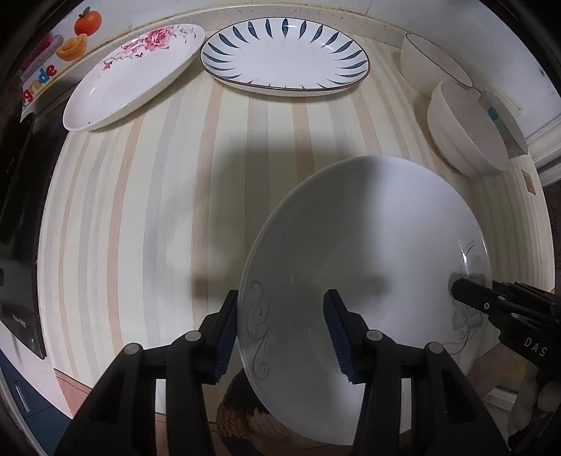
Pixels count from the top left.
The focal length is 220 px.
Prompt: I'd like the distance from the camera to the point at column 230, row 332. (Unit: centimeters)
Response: around 8.6 centimeters

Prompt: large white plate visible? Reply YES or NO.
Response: YES

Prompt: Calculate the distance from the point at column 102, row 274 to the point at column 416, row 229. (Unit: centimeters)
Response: around 28.7 centimeters

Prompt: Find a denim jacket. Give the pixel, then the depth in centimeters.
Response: not found

